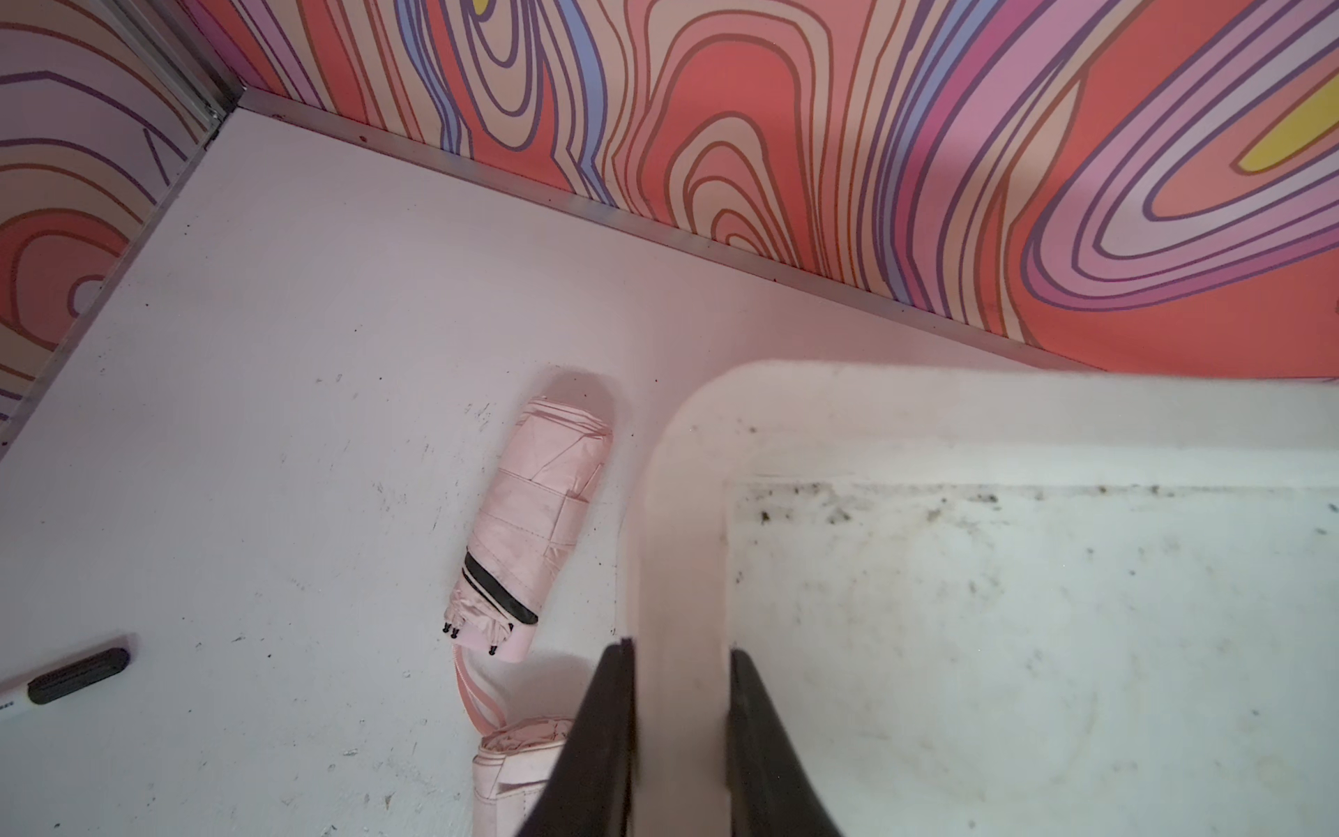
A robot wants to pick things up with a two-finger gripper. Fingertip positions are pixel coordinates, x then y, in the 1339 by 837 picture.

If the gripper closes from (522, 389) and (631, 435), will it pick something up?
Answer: No

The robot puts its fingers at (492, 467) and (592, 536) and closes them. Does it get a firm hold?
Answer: Yes

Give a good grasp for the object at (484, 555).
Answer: [[472, 501], [591, 547]]

